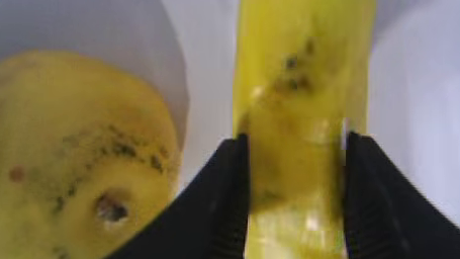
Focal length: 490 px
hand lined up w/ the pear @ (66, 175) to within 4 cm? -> no
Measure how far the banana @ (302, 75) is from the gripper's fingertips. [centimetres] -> 2.7 cm
